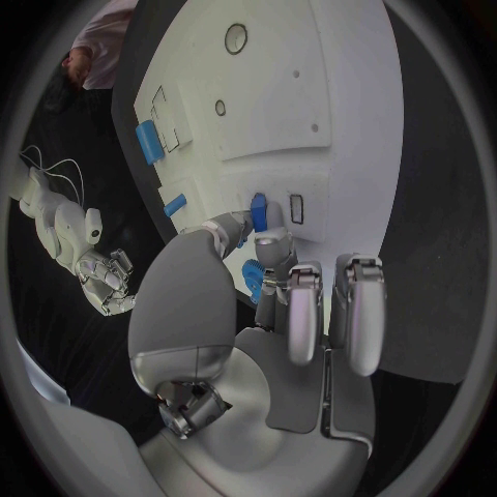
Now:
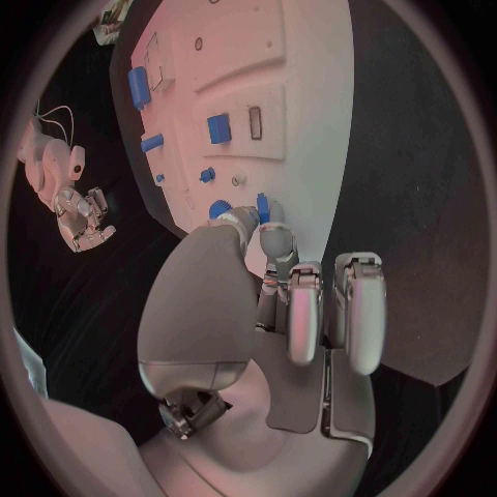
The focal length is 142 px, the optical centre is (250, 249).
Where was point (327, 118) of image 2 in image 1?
[369, 210]
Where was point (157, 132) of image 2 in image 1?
[178, 191]
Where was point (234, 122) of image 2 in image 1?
[272, 203]
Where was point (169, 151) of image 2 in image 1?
[193, 211]
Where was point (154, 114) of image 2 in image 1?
[171, 170]
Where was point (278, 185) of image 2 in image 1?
[315, 258]
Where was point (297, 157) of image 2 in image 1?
[337, 240]
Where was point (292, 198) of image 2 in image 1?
[328, 269]
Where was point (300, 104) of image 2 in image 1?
[344, 194]
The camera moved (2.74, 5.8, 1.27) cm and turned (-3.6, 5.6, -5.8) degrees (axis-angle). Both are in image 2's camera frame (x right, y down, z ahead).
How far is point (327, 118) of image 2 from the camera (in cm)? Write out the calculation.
In image 1: (369, 210)
Lens distortion: too large to triangulate
Depth by eye: about 7.9 cm
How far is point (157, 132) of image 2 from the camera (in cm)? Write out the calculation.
In image 1: (178, 191)
Lens distortion: too large to triangulate
Depth by eye: about 17.9 cm
